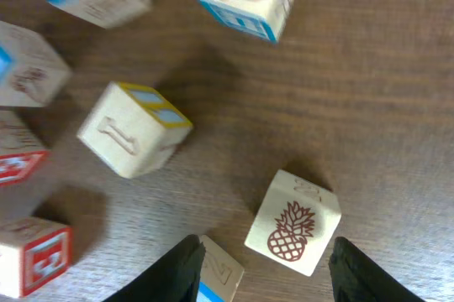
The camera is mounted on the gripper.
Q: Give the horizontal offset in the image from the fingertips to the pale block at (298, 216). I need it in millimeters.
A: 13 mm right
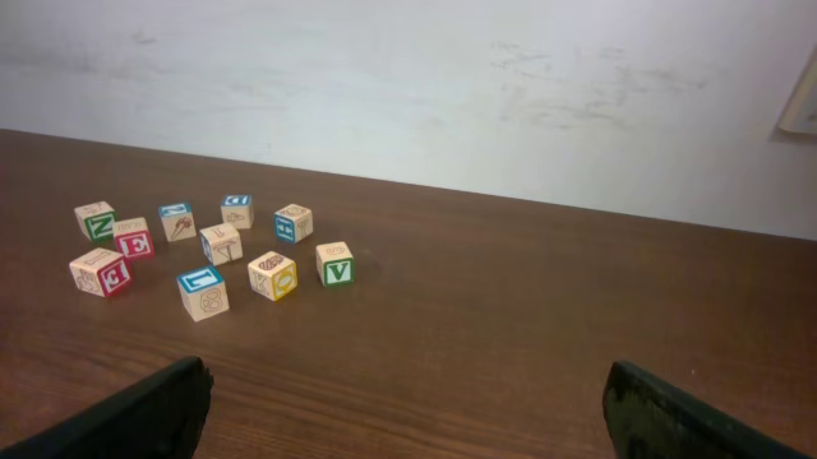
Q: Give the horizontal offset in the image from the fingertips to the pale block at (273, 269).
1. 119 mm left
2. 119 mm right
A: 1
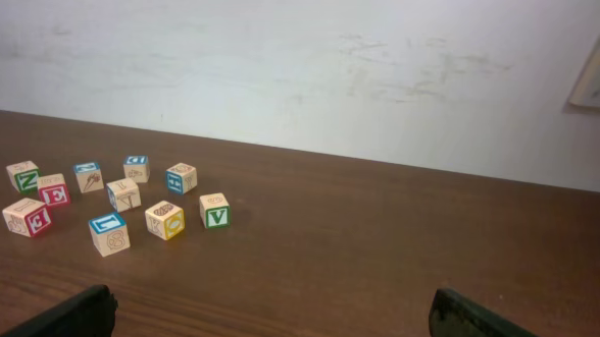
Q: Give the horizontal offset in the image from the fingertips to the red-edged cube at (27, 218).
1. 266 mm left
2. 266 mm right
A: 1
